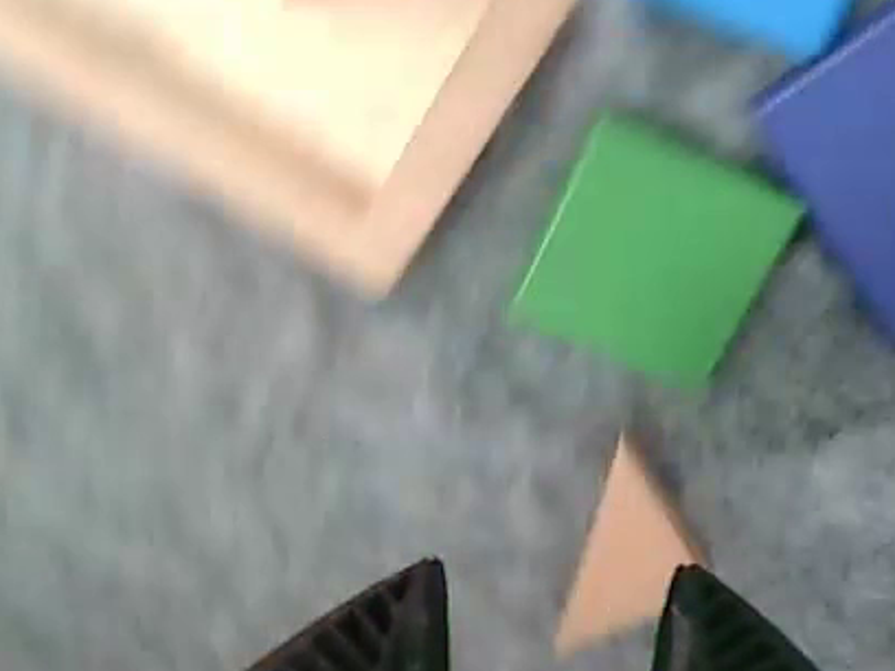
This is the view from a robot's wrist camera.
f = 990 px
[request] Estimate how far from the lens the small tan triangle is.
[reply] 17.9 cm
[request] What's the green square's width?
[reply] 3.4 cm
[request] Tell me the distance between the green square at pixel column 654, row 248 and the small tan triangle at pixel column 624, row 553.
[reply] 5.6 cm
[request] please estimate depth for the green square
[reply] 15.4 cm
